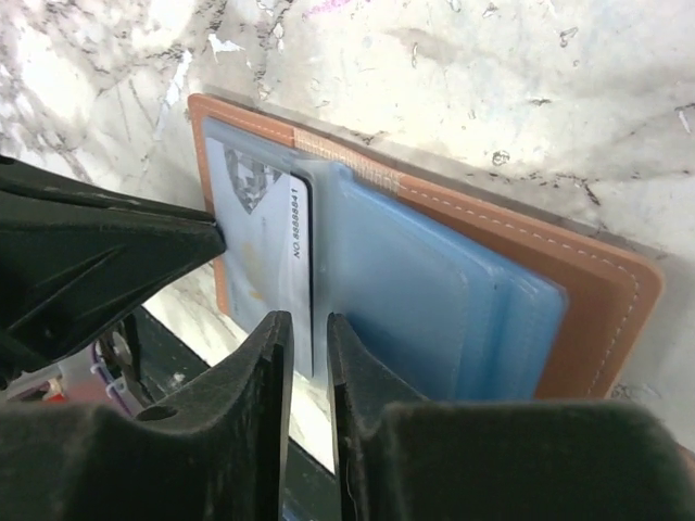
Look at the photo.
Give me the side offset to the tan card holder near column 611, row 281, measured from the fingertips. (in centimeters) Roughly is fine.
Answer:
It comes to 6 centimeters to the right.
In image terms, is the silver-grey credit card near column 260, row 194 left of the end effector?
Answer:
yes
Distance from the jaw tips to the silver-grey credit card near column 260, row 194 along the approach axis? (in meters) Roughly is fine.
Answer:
Around 0.04 meters forward.
